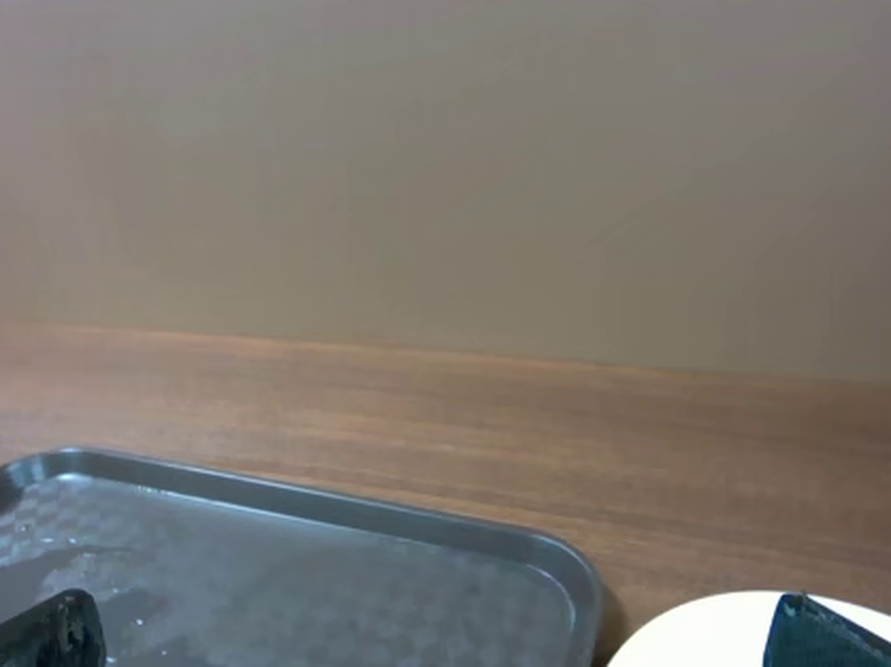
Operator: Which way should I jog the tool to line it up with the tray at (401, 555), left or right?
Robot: left
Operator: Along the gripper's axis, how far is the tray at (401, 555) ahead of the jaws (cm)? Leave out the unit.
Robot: 24.0
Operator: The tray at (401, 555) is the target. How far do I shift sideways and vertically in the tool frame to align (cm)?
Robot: left: 2.0, down: 18.4
